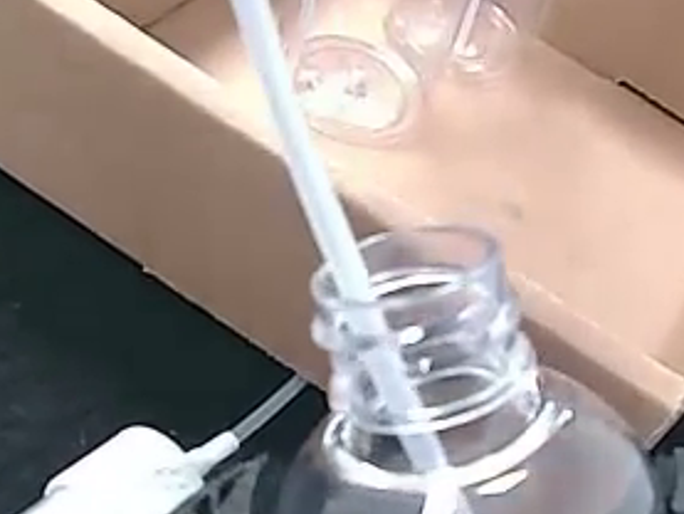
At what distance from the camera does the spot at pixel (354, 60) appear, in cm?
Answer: Close to 29.1 cm.
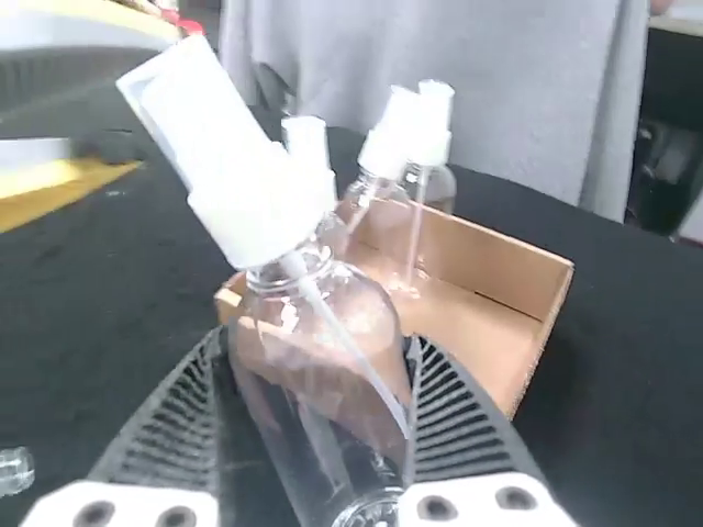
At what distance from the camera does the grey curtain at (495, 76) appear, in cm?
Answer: Close to 53.9 cm.
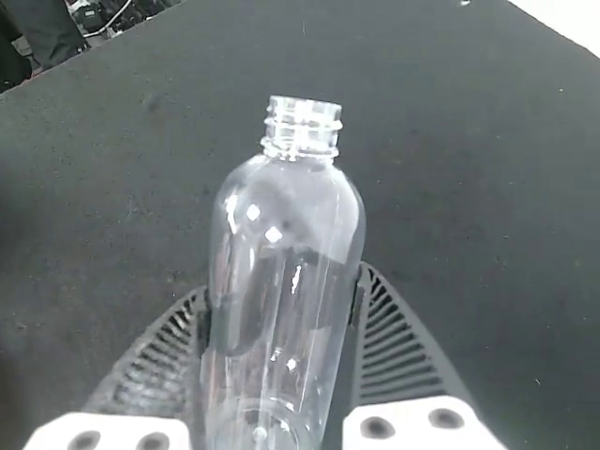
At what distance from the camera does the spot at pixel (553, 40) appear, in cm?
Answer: Close to 32.5 cm.
